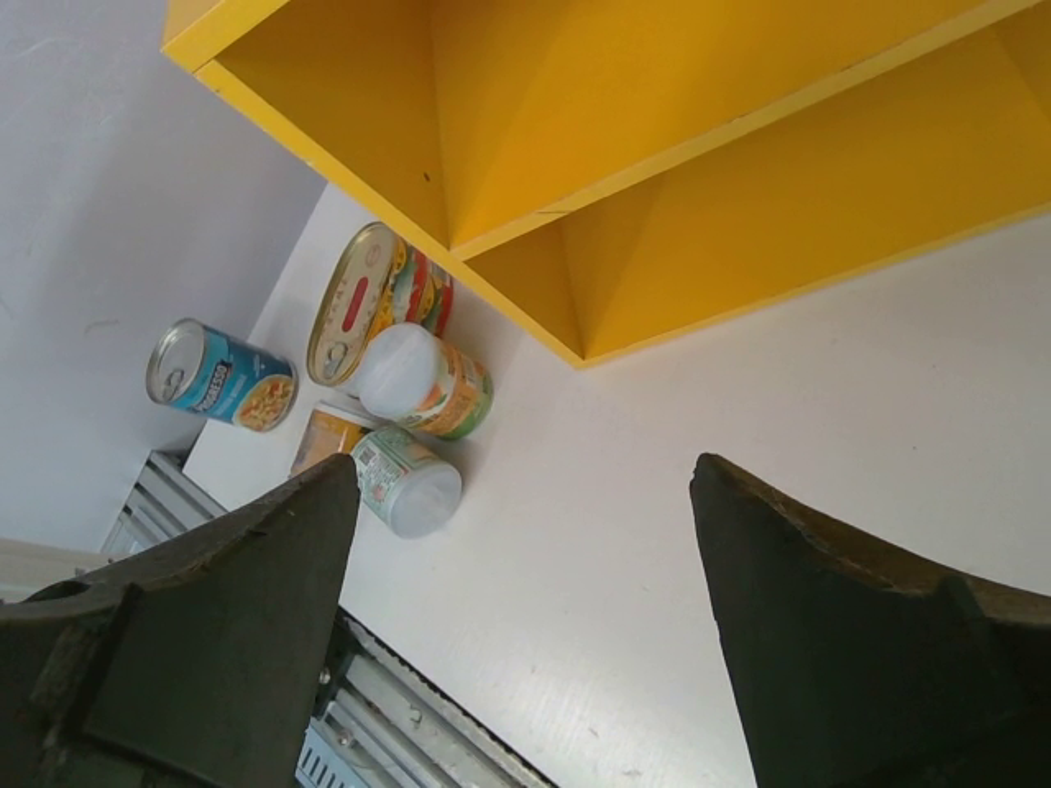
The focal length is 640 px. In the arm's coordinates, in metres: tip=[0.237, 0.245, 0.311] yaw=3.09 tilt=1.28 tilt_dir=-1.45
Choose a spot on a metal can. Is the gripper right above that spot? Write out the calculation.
Metal can: at (385, 283)
Spot straight below the gripper: (761, 561)
Offset right in the image ≈ -0.257 m
Offset up in the image ≈ 0.228 m
Image right, in the arm's axes = (cos(yaw), sin(yaw)) = (cos(3.09), sin(3.09)) = (-0.999, 0.052)
Image up, in the arm's axes = (-sin(yaw), cos(yaw)) = (-0.052, -0.999)
Move = offset right * image right + offset up * image up = -0.257 * (-0.999, 0.052) + 0.228 * (-0.052, -0.999) = (0.245, -0.241) m
New position = tip + move = (0.237, 0.245) + (0.245, -0.241) = (0.482, 0.004) m
Length of the move = sqrt(0.245^2 + (-0.241)^2) = 0.344 m
Lined up (within 0.02 m)? 0.344 >= 0.02, so no
